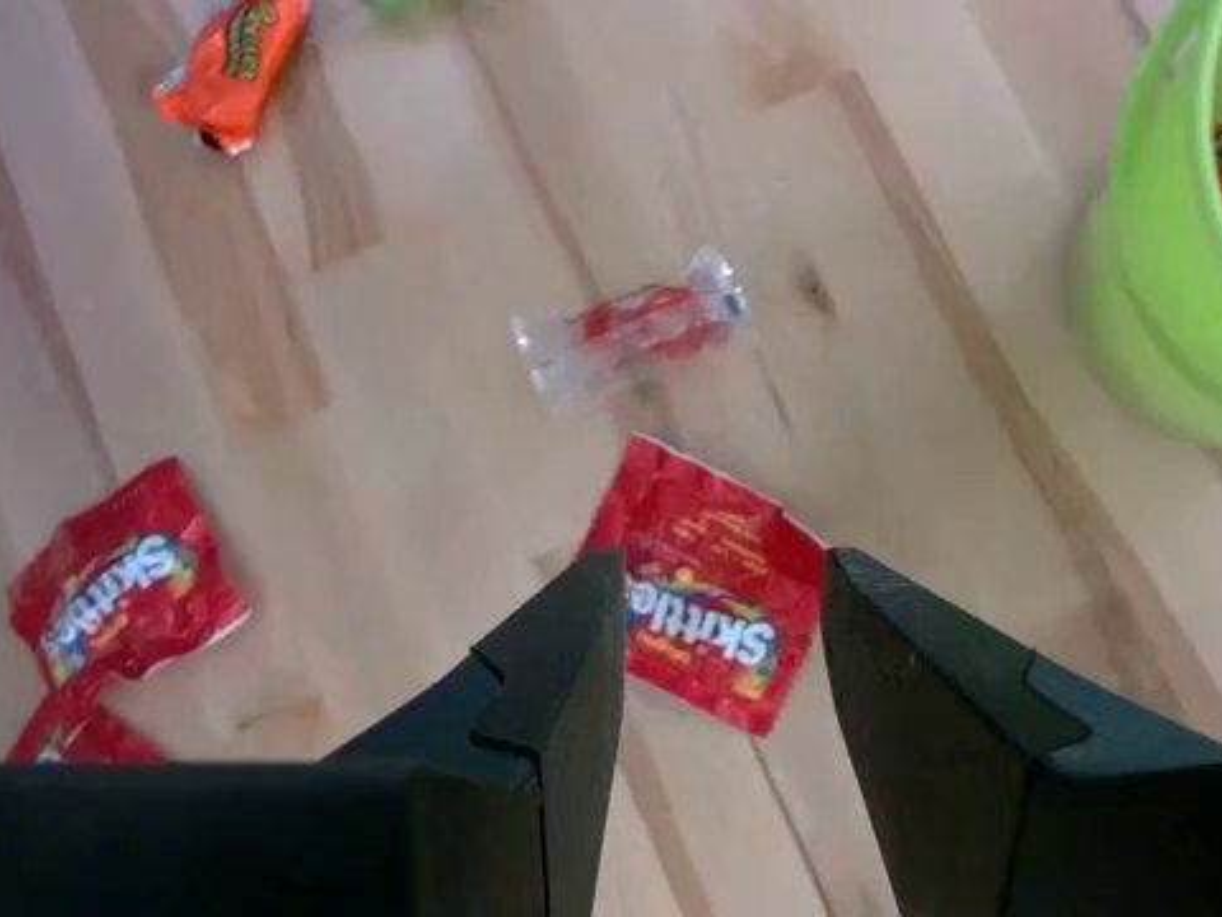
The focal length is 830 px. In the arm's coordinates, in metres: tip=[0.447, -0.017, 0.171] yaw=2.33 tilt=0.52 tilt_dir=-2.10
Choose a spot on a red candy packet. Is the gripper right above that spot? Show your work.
Red candy packet: pixel (724, 559)
Where the gripper would land: (776, 580)
Offset right in the picture ≈ -0.017 m
Offset up in the picture ≈ 0.007 m
Picture right, in the arm's axes = (cos(yaw), sin(yaw)) = (cos(2.33), sin(2.33)) = (-0.688, 0.725)
Picture up, in the arm's axes = (-sin(yaw), cos(yaw)) = (-0.725, -0.688)
Move = offset right × picture right + offset up × picture up = -0.017 × (-0.688, 0.725) + 0.007 × (-0.725, -0.688) = (0.007, -0.017) m
New position = tip + move = (0.447, -0.017) + (0.007, -0.017) = (0.454, -0.034) m
Length of the move = √(0.007² + (-0.017)²) = 0.018 m
Lined up (within 0.02 m)? 0.018 < 0.02, so yes
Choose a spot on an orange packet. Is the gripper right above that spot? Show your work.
Orange packet: pixel (215, 92)
Where the gripper would land: (776, 580)
Offset right in the picture ≈ -0.199 m
Offset up in the picture ≈ 0.172 m
Picture right, in the arm's axes = (cos(yaw), sin(yaw)) = (cos(2.33), sin(2.33)) = (-0.688, 0.725)
Picture up, in the arm's axes = (-sin(yaw), cos(yaw)) = (-0.725, -0.688)
Move = offset right × picture right + offset up × picture up = -0.199 × (-0.688, 0.725) + 0.172 × (-0.725, -0.688) = (0.012, -0.263) m
New position = tip + move = (0.447, -0.017) + (0.012, -0.263) = (0.459, -0.280) m
Length of the move = √(0.012² + (-0.263)²) = 0.263 m
Lined up (within 0.02 m)? 0.263 ≥ 0.02, so no
